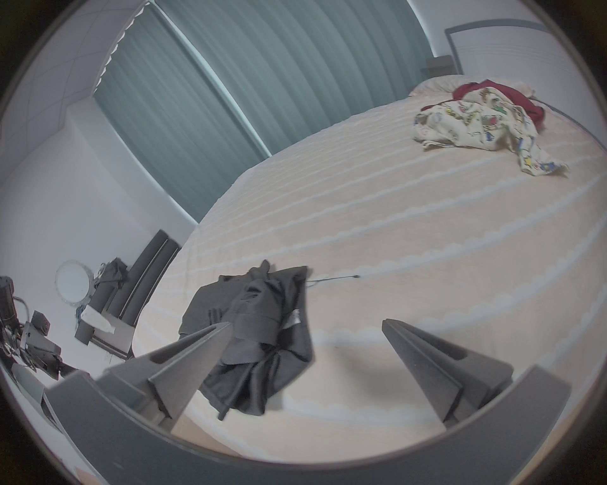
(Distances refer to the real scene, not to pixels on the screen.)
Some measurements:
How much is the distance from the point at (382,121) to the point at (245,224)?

approximately 737 mm

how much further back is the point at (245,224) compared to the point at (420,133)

approximately 194 mm

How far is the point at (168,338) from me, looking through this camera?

approximately 303 mm

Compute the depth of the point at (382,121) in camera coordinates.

approximately 590 mm

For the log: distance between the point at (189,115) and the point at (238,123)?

approximately 575 mm

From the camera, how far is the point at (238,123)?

approximately 1274 mm

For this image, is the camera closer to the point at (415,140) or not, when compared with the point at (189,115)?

yep

